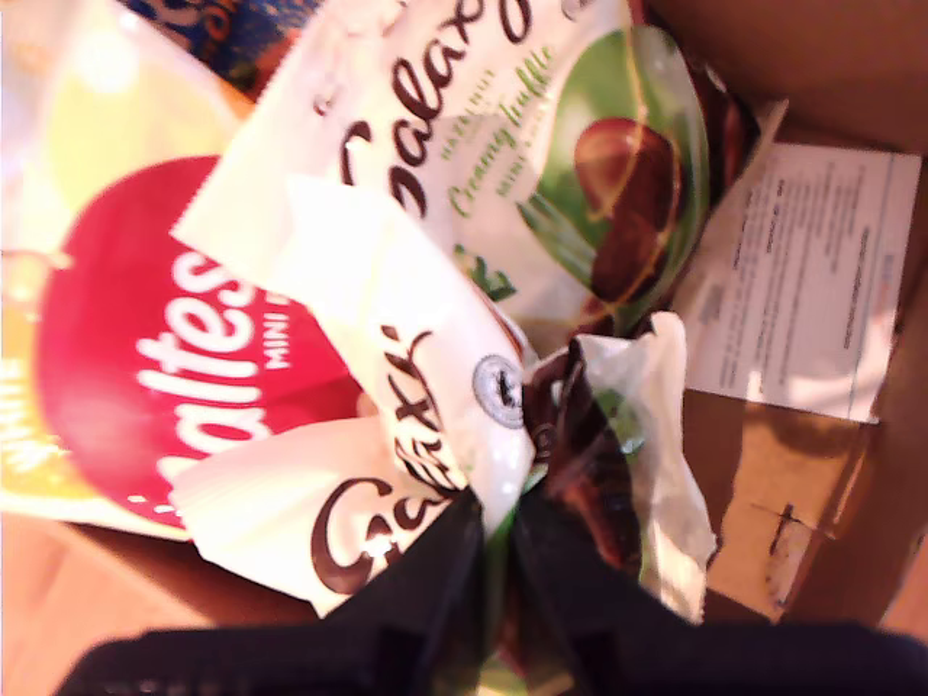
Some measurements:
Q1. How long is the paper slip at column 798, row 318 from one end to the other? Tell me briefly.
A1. Around 3.2 inches long.

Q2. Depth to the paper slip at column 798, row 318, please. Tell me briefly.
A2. 7.7 inches.

